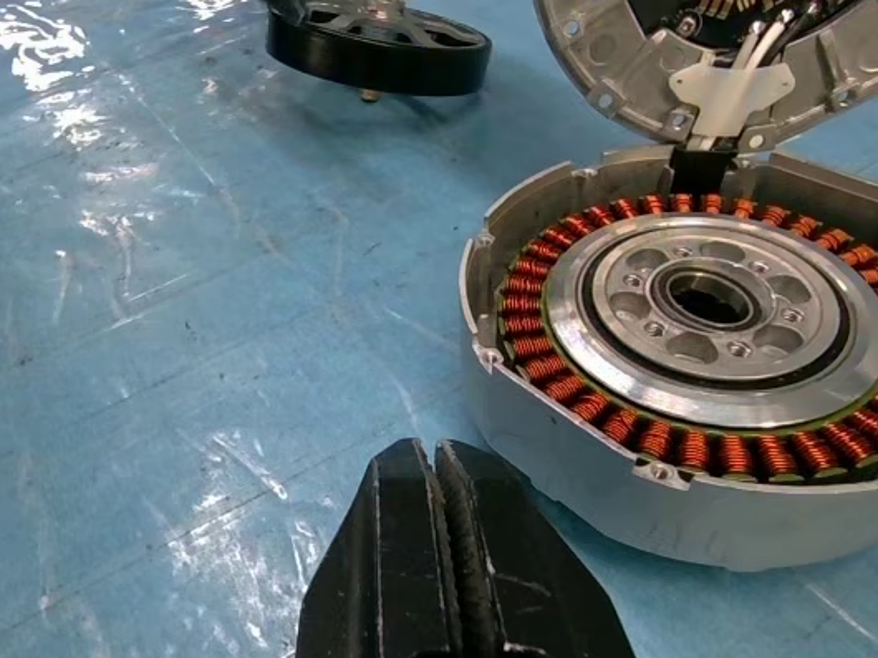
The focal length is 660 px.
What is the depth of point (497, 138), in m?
0.231
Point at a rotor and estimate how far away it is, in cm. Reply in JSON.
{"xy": [375, 42], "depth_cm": 21.1}
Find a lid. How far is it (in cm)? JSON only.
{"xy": [708, 50], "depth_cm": 14.0}
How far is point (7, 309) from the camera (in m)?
0.195
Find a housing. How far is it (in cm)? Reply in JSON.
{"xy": [689, 358], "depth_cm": 12.4}
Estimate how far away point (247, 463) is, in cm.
14.9
